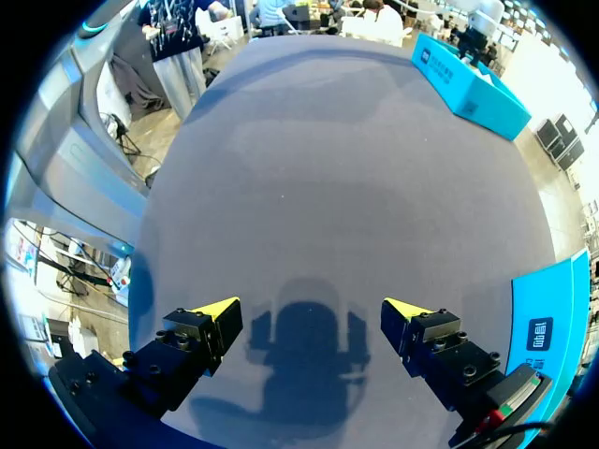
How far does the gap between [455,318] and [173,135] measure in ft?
6.992

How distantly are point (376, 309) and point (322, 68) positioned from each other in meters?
0.545

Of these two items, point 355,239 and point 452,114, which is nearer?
point 355,239

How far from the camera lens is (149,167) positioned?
125.2 cm

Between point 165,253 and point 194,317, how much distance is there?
22.2 cm

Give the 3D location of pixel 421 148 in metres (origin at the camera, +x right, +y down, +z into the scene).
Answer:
(0.192, -0.144, 0.287)

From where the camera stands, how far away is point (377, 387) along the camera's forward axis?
0.168 meters

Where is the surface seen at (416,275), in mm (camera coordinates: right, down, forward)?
(128, 56, 215)

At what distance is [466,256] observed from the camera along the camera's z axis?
0.222m

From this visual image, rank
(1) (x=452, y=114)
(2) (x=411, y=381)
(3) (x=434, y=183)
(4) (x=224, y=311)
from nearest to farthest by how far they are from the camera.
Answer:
1. (4) (x=224, y=311)
2. (2) (x=411, y=381)
3. (3) (x=434, y=183)
4. (1) (x=452, y=114)

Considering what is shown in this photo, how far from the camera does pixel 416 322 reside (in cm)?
6.8

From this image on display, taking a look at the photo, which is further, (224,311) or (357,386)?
(357,386)

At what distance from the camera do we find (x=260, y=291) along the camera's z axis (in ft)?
0.690

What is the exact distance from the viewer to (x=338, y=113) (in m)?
0.311

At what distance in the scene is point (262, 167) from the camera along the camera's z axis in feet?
0.877

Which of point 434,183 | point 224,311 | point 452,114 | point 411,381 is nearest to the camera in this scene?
point 224,311

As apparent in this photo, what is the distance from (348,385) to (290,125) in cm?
38.6

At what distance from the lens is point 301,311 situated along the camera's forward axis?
0.666ft

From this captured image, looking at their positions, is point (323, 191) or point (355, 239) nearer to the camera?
point (355, 239)

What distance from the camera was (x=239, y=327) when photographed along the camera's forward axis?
9.9cm

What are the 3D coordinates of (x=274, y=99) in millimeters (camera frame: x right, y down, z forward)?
(-77, -263, 329)

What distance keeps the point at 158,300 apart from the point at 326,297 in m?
0.231

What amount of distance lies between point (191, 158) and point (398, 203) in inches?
13.38
